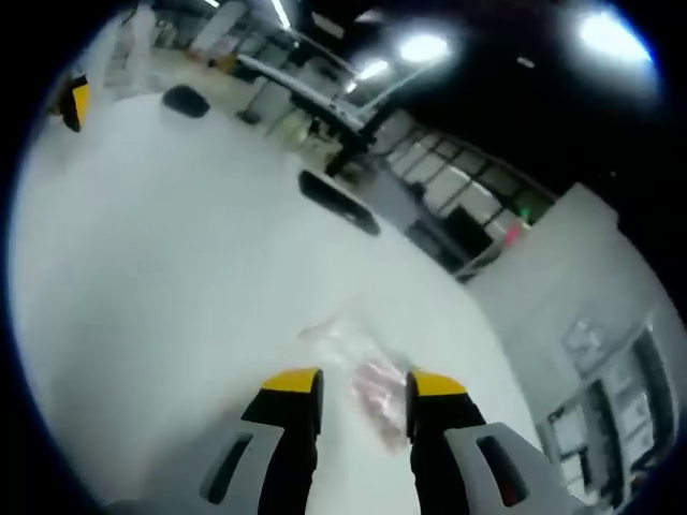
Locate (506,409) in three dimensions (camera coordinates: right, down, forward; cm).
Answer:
(34.5, 33.3, 37.4)

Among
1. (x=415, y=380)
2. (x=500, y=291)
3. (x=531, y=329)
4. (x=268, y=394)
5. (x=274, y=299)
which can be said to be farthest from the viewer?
(x=500, y=291)

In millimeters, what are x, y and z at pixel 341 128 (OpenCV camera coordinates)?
(-34, -278, 394)

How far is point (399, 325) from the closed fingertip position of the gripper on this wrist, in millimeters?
148

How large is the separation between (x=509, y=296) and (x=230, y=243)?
8.340 ft

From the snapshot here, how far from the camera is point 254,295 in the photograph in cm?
14.7

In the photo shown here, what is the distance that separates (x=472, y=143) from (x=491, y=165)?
0.581 meters

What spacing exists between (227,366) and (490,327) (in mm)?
955

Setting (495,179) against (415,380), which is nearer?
(415,380)

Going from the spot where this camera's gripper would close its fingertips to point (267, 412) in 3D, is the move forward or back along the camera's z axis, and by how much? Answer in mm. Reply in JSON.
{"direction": "back", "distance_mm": 65}

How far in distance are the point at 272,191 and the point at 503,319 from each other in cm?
247.5

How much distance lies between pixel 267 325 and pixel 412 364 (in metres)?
0.167

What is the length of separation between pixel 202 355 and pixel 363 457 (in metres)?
0.120

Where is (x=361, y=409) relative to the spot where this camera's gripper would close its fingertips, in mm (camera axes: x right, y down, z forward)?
(-10, 49, 16)

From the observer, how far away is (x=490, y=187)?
3.195m

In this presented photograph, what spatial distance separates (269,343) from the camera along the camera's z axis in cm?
13.1

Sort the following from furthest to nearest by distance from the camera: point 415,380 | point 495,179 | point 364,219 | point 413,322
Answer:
point 495,179 > point 364,219 > point 413,322 > point 415,380

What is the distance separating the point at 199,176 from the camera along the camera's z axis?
172mm

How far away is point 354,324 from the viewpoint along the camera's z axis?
0.679 ft

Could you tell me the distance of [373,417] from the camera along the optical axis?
0.145 m

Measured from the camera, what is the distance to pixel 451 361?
312 mm

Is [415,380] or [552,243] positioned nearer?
[415,380]

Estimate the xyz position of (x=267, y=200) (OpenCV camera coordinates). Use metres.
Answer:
(-0.104, -0.077, 0.238)

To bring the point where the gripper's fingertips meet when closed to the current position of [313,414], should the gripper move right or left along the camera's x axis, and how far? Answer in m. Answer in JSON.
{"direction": "left", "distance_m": 0.027}

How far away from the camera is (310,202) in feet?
1.043

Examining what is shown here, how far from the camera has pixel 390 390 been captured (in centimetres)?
18.0

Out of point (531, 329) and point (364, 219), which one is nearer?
point (364, 219)
